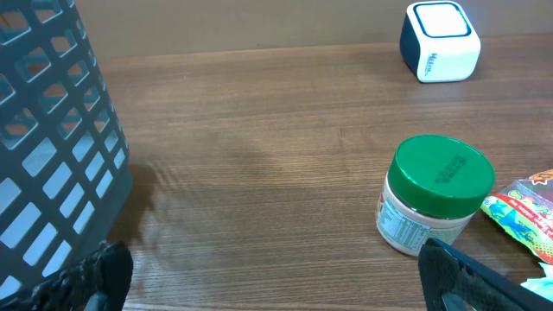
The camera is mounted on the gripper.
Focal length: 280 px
Q: For my depth test, please say which of pixel (380, 259) and pixel (425, 33) is the farther object.
A: pixel (425, 33)
Q: I'm trying to tell which is farther from the camera, pixel (193, 248) or pixel (236, 132).
A: pixel (236, 132)
Q: At what distance from the camera does pixel (332, 220) appear (meters)?
A: 0.271
Q: At what distance from the camera does pixel (175, 290) appear (meters)?
A: 0.231
Q: So how far away from us is pixel (167, 292) in this picture (meters)?
A: 0.231
